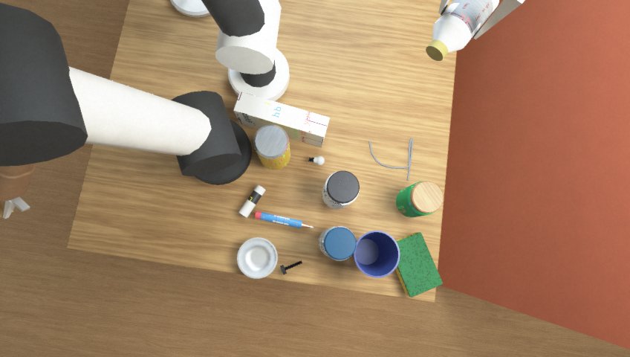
Looking at this photo, is the point at (x=7, y=52) farther from the camera than the bowl at (x=257, y=257)? Yes or no?
No.
Depth of the point at (x=12, y=267) minus depth of the battery at (x=252, y=201), in mm?
Around 664mm.
From this vantage point, how far off is the cup at (x=377, y=253), in mm?
Around 770mm.
Range to the point at (x=87, y=10), in mm?
Around 1606mm.
